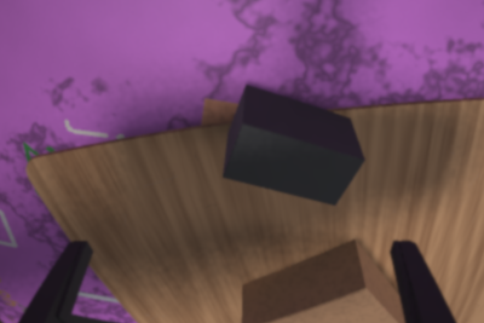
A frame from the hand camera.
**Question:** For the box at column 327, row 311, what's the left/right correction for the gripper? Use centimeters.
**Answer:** Roughly 3.9 centimeters to the right.

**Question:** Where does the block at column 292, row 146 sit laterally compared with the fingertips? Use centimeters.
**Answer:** It's 1.9 centimeters to the right.

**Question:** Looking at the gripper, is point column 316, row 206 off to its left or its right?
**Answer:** Right!

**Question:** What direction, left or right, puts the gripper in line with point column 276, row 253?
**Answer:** I'd say right.

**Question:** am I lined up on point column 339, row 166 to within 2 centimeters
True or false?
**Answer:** False.

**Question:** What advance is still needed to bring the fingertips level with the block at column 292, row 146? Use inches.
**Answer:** Approx. 1.2 inches.

